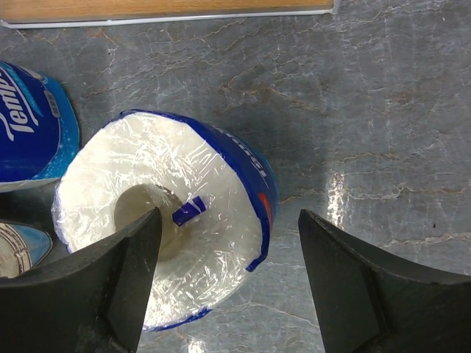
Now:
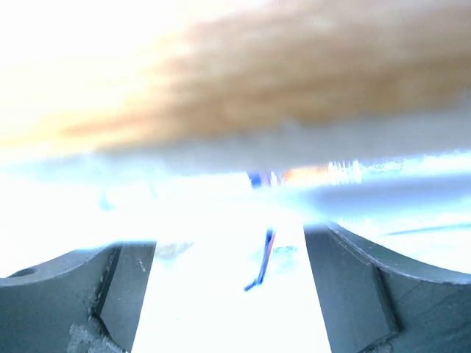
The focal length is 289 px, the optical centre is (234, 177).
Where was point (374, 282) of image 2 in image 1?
on the gripper
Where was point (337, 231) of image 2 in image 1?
on the gripper
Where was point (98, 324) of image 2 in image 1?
on the gripper
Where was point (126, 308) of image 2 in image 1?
on the gripper
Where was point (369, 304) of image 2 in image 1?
on the gripper
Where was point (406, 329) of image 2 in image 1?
on the gripper
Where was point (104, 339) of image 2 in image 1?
on the gripper
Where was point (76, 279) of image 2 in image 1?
on the gripper
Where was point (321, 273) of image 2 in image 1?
on the gripper
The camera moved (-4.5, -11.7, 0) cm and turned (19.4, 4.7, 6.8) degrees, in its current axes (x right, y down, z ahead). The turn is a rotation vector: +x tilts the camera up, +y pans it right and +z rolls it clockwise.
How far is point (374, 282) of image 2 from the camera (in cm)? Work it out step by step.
In image 1: it moves with the camera, so can't triangulate
Depth: about 7.6 cm
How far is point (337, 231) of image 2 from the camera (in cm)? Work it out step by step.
In image 1: it moves with the camera, so can't triangulate
Depth: about 11.1 cm
